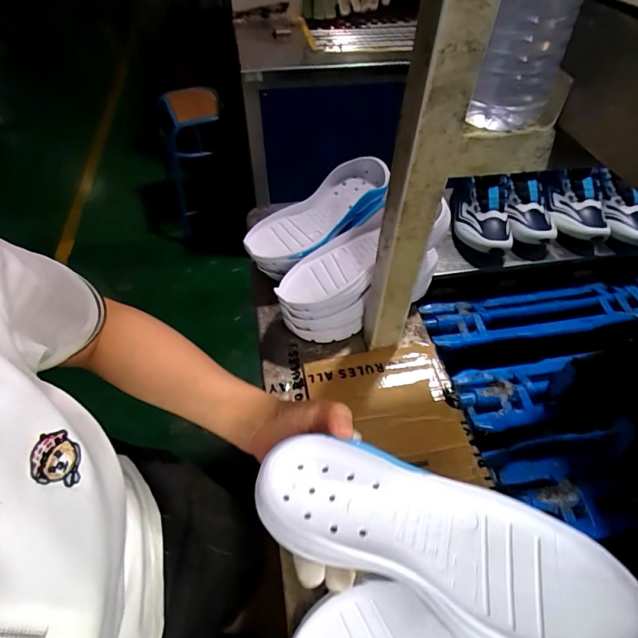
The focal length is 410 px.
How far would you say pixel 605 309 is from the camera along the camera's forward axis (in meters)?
0.685

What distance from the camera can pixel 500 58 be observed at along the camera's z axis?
0.969 feet

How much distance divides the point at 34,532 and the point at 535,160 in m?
0.446

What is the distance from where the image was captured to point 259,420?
35.8cm

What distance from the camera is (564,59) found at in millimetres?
307

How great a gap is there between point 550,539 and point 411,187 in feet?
0.934

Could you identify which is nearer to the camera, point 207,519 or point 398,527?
point 398,527

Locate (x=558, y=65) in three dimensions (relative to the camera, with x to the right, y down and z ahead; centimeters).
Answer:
(18.0, -19.1, 30.6)

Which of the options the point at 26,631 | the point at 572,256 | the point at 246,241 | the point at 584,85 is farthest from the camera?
the point at 572,256

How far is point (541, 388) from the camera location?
0.573m

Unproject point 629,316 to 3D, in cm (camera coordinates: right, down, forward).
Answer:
(51.4, -0.4, 67.4)

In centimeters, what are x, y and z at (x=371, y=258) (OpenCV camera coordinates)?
(6.9, -7.9, 53.2)

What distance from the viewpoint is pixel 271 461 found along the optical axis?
279 millimetres

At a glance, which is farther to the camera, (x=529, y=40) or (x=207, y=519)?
(x=207, y=519)

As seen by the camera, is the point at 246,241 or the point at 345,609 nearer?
the point at 345,609

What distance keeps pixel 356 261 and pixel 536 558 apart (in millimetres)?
372

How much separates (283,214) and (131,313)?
0.982 ft

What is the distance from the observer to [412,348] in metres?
0.560

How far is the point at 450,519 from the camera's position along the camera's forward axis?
27.7cm

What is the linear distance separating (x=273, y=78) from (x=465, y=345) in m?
1.181

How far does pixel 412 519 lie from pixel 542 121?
1.068ft

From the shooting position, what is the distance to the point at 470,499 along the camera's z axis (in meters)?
0.285

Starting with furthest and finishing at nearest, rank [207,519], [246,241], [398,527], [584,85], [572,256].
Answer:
[572,256] → [246,241] → [207,519] → [584,85] → [398,527]
